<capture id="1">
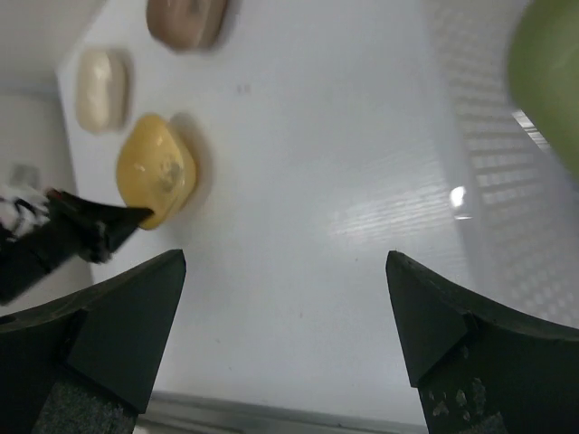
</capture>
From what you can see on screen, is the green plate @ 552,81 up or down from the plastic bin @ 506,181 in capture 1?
up
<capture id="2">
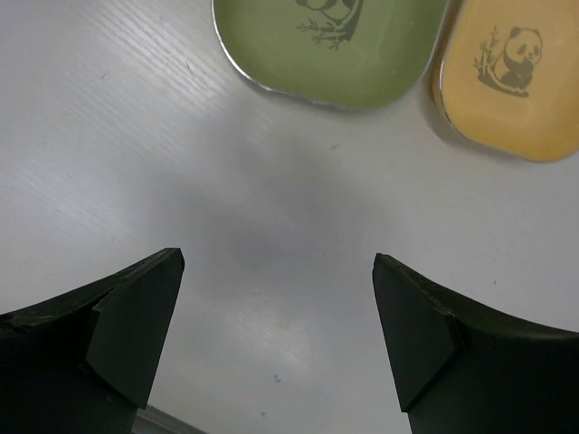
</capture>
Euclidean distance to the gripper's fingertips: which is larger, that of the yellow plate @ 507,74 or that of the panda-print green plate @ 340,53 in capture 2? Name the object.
the yellow plate
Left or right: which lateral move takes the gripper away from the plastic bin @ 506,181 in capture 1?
left
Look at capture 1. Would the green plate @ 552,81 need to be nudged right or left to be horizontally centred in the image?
left
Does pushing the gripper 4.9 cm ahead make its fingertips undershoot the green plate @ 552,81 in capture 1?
yes
